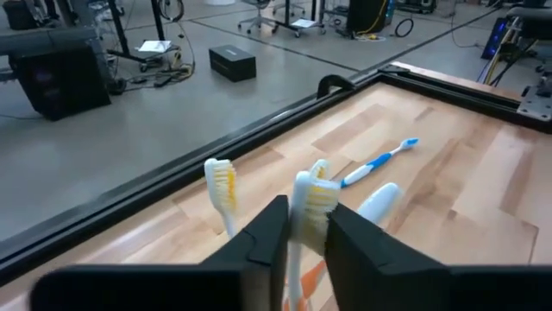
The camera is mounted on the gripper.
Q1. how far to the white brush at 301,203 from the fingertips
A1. ~1.0 centimeters

